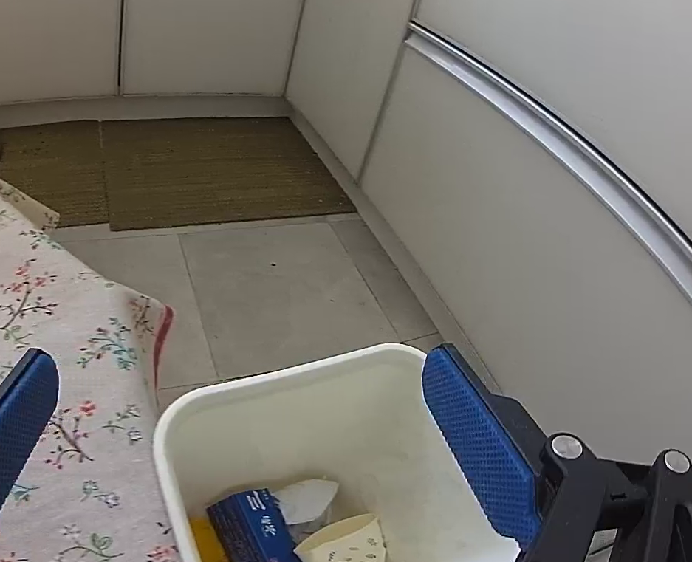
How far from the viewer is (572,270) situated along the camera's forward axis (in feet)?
1.553

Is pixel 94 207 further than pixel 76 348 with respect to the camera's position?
Yes

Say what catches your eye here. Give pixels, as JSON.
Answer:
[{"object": "white bin", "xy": [176, 448]}]

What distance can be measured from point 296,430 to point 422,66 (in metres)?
0.534

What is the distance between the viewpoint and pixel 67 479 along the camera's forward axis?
21.0cm

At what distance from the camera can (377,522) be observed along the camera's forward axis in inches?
16.96

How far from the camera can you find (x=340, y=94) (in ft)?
2.756

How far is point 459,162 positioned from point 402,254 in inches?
9.52

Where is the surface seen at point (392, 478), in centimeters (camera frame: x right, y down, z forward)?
(5.2, 18.9, 41.1)

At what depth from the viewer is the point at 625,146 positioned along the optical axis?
389 millimetres

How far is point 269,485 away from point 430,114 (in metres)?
0.535

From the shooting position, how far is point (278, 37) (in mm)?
923

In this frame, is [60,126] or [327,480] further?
[60,126]

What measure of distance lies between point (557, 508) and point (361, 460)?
16.10 inches

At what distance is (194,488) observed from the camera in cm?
35.8

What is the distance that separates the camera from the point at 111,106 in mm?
872

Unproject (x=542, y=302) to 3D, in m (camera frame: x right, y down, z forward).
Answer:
(0.241, 0.031, 0.519)

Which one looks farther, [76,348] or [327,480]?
[327,480]
